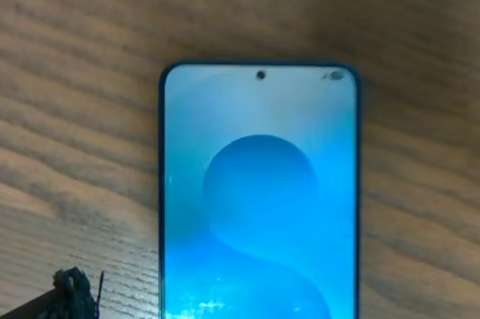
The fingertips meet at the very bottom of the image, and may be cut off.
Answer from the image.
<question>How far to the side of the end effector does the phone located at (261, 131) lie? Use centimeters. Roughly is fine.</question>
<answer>Left: 1cm.</answer>
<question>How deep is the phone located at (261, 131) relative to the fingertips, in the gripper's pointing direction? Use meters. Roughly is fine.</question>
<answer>0.07m.</answer>
